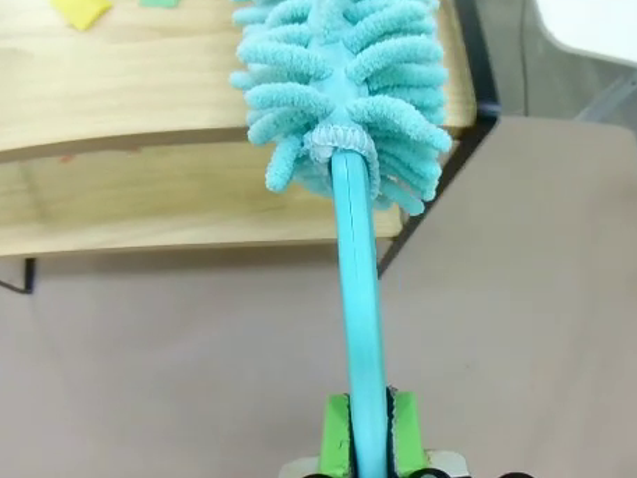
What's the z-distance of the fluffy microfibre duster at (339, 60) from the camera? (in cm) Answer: That's 14.6 cm.
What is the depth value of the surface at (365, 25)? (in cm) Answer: It's roughly 14.6 cm from the lens.
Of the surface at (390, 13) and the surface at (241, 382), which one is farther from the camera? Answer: That's the surface at (241, 382).
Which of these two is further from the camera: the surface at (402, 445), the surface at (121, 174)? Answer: That's the surface at (121, 174).
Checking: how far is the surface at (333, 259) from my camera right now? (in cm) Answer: 55.0 cm or so.
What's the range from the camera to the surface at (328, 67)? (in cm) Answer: Estimated at 14.3 cm.
